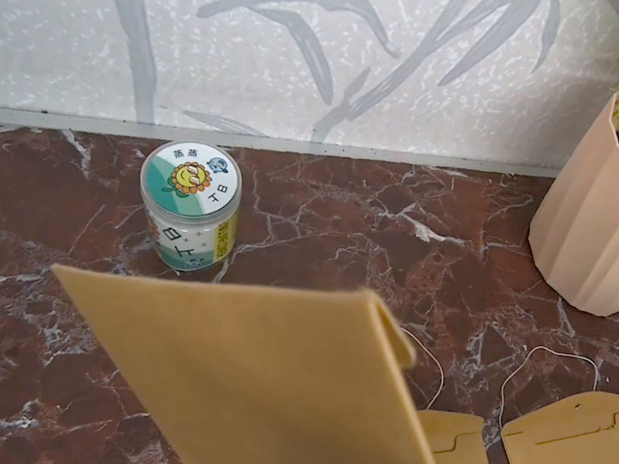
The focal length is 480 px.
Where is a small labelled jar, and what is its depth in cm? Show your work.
Position in the image: (190, 174)
Endpoints: (149, 216), (241, 190)
Apparent size = sqrt((241 - 149)**2 + (216 - 190)**2) = 96 px
True size ~ 7.8 cm
Depth = focal length * true size / apparent size = 480 * 7.8 / 96 = 39.0 cm
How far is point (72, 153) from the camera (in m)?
0.50
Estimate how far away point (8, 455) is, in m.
0.36
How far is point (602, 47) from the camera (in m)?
0.58
